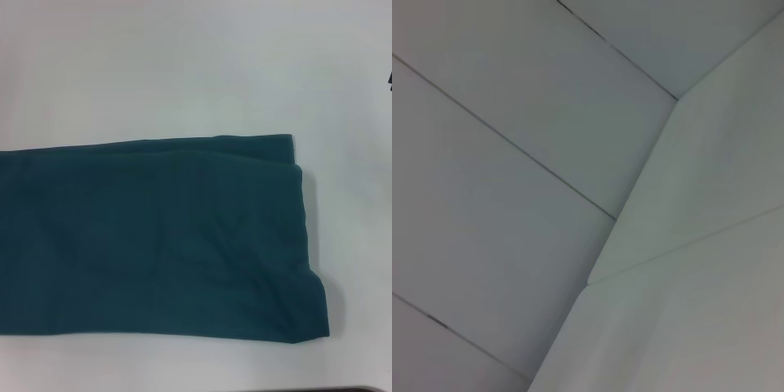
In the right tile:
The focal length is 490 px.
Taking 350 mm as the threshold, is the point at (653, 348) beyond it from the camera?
Yes.

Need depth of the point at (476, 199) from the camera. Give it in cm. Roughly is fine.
102 cm.

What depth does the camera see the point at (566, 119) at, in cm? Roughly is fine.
113 cm.

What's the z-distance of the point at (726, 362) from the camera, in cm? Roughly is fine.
47 cm.

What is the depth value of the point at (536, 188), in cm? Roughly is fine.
107 cm.

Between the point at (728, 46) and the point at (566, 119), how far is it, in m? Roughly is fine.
0.39 m.

